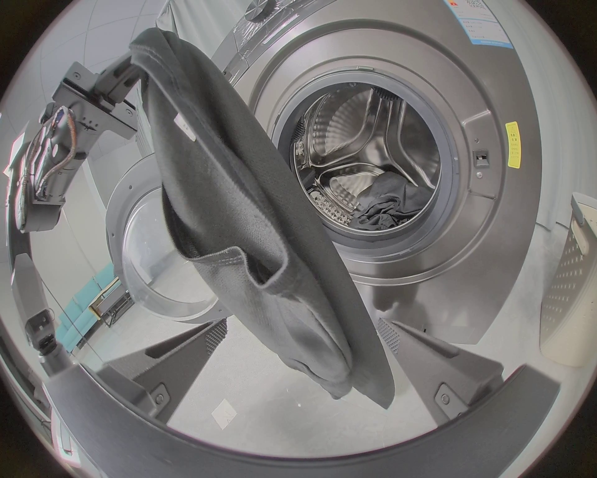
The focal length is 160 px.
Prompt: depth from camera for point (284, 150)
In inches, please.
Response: 12.0 in, roughly.

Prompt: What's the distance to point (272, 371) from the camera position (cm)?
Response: About 44.2 cm.

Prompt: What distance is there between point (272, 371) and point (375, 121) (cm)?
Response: Looks like 83.8 cm.

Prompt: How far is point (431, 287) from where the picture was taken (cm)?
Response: Its depth is about 24.9 cm.

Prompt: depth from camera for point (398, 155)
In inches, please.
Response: I'd say 15.1 in.

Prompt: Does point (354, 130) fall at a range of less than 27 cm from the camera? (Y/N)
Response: N

